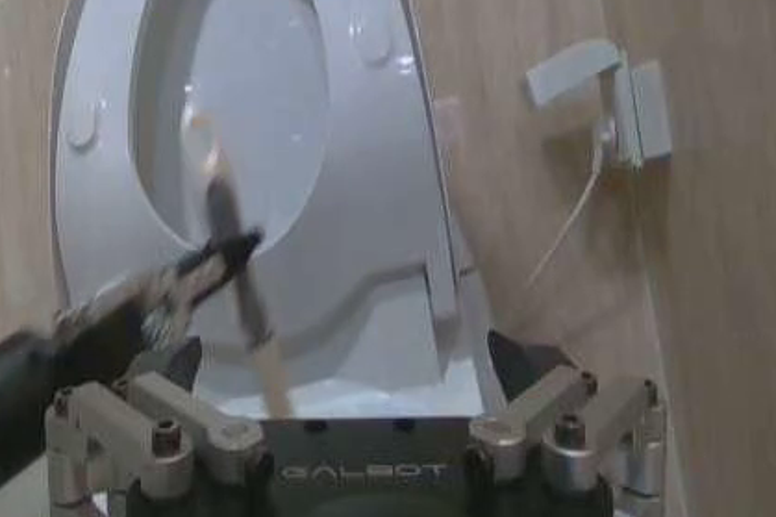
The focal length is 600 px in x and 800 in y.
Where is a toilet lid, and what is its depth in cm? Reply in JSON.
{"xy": [221, 12], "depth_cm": 67.1}
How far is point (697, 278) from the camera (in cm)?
68.4
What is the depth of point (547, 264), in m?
0.80
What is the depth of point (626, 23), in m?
0.78
